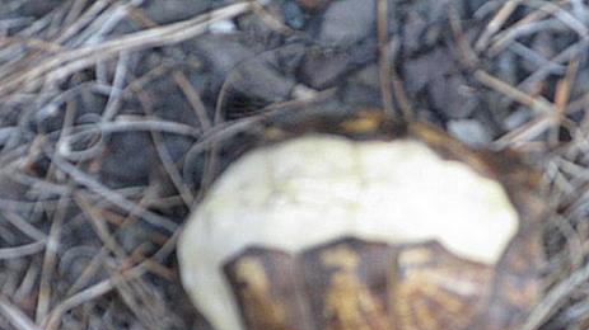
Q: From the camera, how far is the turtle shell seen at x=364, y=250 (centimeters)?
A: 43.5 centimeters
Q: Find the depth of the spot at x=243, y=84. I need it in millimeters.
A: 495 millimeters
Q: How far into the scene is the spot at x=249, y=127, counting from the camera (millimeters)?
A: 489 millimeters
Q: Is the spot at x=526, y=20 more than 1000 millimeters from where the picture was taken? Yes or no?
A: No
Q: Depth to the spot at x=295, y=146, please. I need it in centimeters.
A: 45.0 centimeters
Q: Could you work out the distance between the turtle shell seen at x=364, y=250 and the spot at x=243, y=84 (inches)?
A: 3.9 inches
